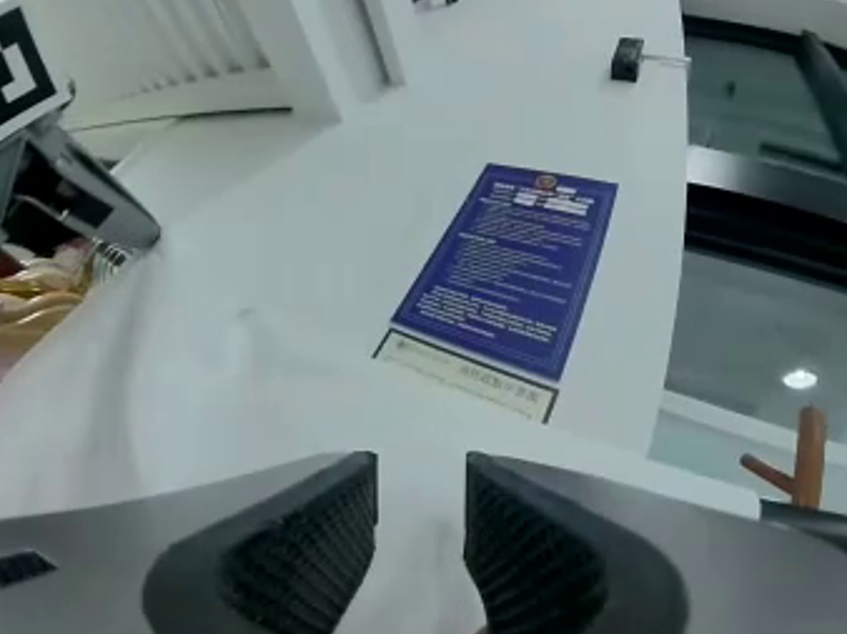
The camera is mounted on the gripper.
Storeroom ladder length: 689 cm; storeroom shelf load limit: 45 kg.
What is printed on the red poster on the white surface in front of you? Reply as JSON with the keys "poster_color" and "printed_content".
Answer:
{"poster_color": "blue, not red", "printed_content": "lines of pale text with a small round emblem at the top"}
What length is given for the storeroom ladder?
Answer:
689 cm
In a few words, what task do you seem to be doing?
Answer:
Unclear; gripper open, holding nothing
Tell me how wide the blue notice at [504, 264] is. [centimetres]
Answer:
28.1cm
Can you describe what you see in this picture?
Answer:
An open dark gripper faces a white surface with a blue printed notice on it, with a black-and-white marker and some yellowish items at the left and dark glass panels at the right.
